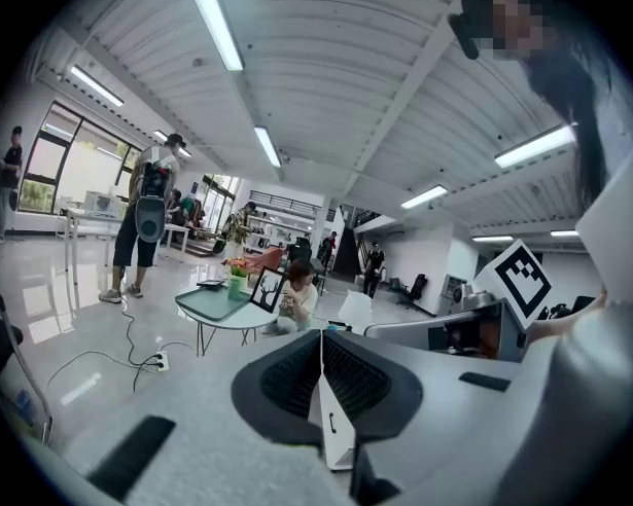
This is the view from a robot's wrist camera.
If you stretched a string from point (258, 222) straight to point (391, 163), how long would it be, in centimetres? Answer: 344.0
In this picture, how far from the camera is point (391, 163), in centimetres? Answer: 240.6
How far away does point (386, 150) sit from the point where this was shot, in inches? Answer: 84.3
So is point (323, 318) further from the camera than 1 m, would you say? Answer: yes
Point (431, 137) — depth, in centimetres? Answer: 150.3
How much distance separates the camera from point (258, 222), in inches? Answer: 159.9
